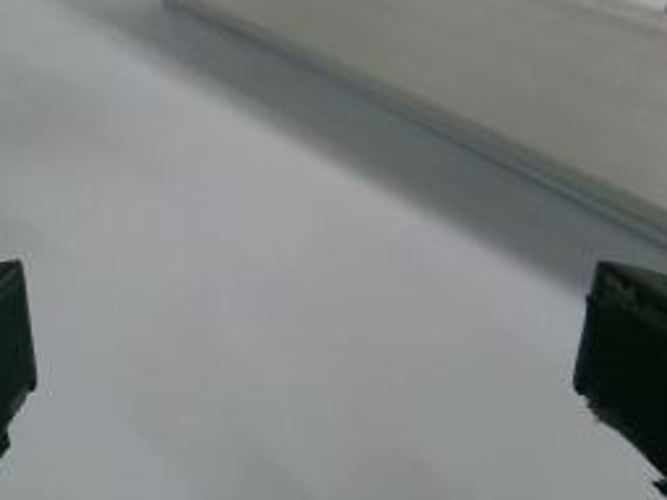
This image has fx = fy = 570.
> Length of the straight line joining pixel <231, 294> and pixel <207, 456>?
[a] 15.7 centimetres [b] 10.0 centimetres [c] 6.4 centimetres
c
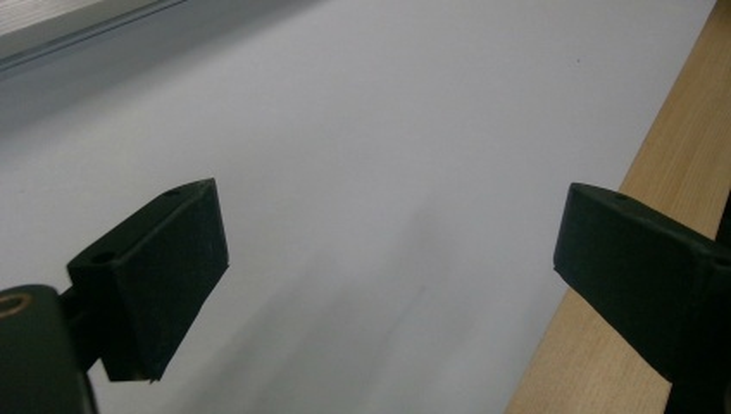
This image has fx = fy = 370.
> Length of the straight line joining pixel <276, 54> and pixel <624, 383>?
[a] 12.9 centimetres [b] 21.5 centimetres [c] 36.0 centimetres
b
